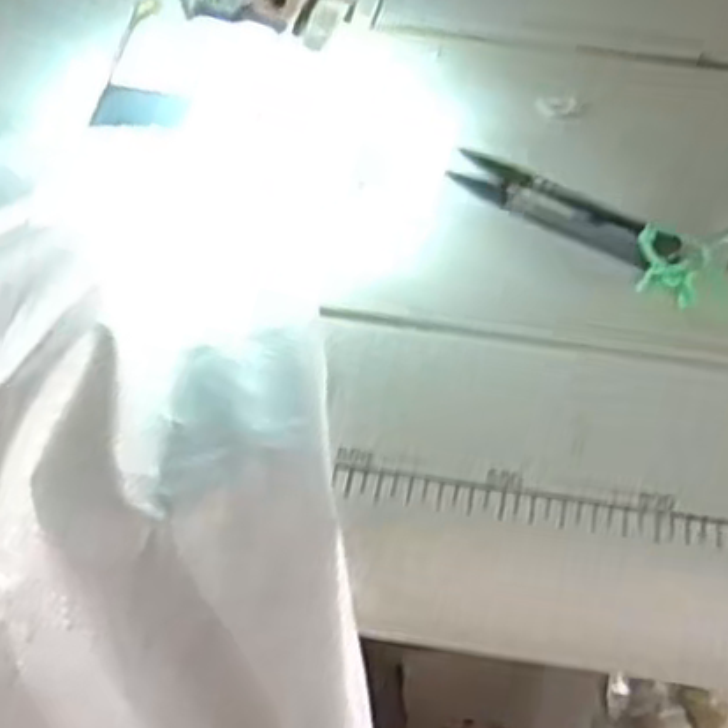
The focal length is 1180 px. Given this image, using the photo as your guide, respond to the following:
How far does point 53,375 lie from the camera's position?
0.389 metres

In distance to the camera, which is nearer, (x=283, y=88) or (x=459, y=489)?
(x=459, y=489)

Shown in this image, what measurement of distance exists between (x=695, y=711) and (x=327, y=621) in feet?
0.770

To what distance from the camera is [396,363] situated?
41.1 centimetres

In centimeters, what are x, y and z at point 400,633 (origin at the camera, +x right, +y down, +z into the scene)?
(1.1, 8.6, 37.1)

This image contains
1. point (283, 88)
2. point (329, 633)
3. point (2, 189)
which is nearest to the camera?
point (329, 633)

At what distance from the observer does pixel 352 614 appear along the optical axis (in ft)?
1.209

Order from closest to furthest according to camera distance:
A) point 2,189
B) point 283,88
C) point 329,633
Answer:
1. point 329,633
2. point 2,189
3. point 283,88

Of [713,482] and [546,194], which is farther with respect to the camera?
[546,194]

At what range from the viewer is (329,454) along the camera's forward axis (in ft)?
1.262

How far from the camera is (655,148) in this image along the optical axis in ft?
1.598

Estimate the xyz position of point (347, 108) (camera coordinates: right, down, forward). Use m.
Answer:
(-0.007, -0.107, 0.499)

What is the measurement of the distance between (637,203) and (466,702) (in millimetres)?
528

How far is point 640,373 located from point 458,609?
105 millimetres

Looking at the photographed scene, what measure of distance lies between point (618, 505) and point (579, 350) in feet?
0.203

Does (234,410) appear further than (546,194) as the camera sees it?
No

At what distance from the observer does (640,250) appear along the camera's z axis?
440 mm

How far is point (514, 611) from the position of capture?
1.219ft

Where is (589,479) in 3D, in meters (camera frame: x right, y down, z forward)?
(0.074, 0.038, 0.383)

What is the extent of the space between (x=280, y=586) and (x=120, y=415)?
3.07 inches

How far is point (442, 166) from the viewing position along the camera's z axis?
47.8 cm

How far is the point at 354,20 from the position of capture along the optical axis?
0.536 m

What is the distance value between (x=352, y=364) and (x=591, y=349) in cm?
8.4
